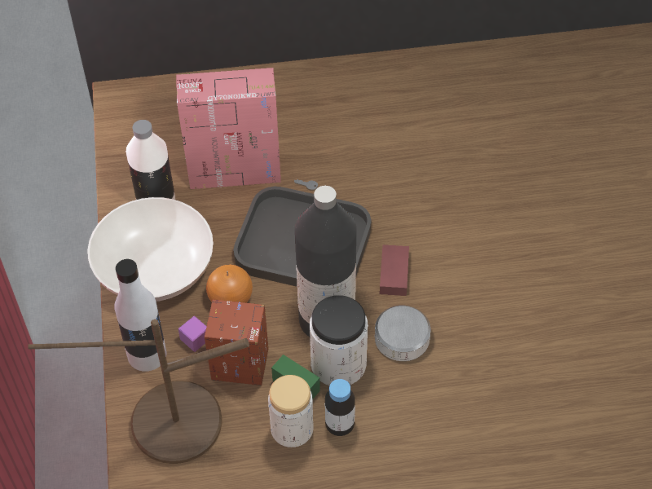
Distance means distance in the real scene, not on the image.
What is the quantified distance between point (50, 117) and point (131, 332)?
5.683 ft

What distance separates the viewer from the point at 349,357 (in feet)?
5.85

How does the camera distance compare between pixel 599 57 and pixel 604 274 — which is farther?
pixel 599 57

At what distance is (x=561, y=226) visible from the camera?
6.664 ft

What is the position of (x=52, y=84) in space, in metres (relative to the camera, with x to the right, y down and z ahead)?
(-0.769, -0.450, 3.456)

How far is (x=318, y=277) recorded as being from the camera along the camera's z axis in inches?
69.40

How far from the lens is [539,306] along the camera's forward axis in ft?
6.36

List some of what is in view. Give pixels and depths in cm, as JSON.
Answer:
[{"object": "jar", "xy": [291, 411], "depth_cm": 170.7}, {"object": "bowl", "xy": [153, 244], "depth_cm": 201.1}]

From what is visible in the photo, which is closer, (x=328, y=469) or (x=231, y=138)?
(x=328, y=469)

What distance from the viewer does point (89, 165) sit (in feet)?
10.76

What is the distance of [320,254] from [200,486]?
376mm

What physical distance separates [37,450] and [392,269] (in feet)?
3.93

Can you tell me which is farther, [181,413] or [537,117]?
[537,117]

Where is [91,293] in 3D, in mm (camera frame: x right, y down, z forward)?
(-578, 122, 3033)

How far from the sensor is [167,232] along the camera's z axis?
201.8 centimetres

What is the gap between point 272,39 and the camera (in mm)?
2213

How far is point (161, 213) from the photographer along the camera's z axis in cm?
201.8

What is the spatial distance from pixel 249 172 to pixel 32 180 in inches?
53.29
